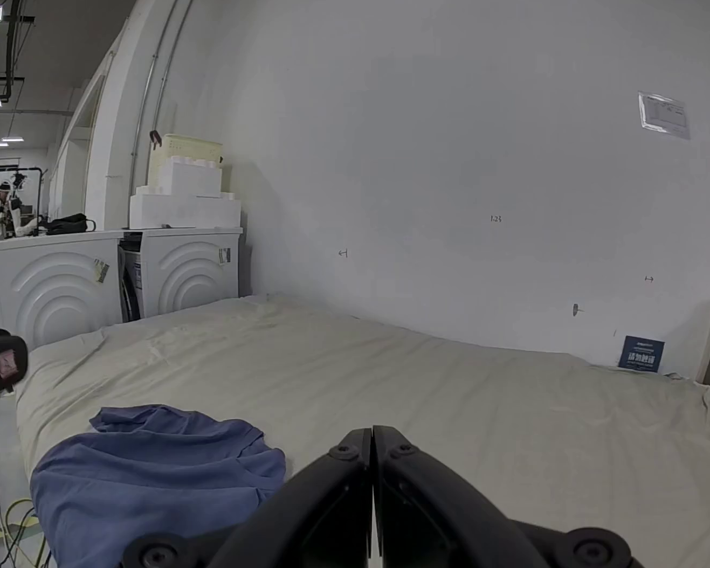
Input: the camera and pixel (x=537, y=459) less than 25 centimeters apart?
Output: No
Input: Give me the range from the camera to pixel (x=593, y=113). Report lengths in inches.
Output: 30.2 inches
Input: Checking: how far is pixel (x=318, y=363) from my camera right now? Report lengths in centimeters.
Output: 78.8 centimeters
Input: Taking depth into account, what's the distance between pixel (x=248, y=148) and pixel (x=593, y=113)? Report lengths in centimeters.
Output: 173.2 centimeters
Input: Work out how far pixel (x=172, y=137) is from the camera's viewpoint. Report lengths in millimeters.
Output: 1296 millimeters
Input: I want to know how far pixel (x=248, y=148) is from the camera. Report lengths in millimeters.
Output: 1650 millimeters
